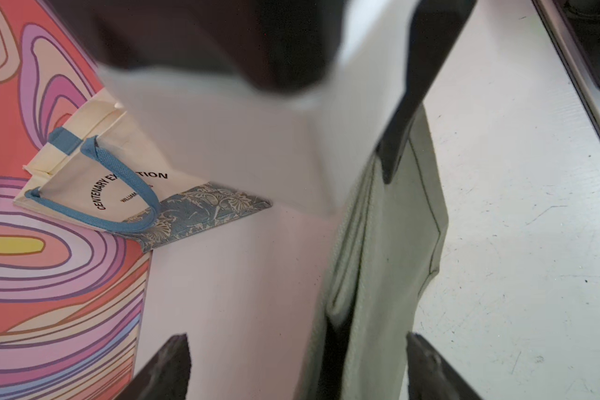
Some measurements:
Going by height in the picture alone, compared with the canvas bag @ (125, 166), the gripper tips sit lower.
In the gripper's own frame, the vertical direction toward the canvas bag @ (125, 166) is down.
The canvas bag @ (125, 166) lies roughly 15.4 inches from the fingertips.
